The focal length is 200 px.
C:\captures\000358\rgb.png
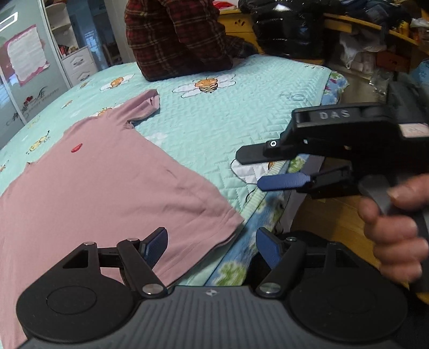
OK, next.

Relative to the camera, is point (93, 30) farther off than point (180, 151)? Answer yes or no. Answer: Yes.
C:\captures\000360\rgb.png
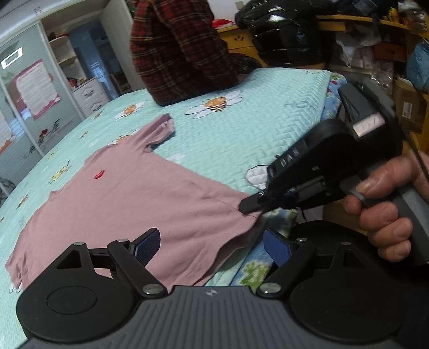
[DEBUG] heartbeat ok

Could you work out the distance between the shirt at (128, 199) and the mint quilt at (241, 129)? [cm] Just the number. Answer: 26.9
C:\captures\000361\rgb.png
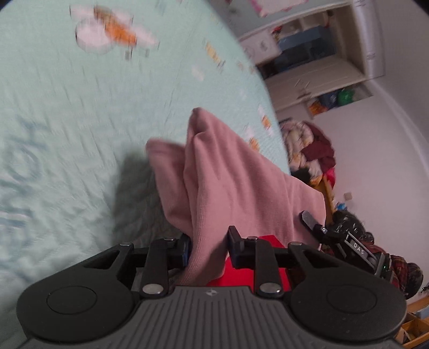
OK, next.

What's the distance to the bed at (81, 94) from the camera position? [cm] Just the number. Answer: 17.5
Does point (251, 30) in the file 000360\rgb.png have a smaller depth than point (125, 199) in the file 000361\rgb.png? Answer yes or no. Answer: No.
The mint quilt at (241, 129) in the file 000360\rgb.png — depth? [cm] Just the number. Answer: 41.3
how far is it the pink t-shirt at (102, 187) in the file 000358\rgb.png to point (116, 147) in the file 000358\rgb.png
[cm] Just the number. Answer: 11.0
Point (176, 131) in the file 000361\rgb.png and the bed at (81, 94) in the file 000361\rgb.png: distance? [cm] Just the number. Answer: 16.6
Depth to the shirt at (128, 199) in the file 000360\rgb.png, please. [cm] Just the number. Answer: 35.4
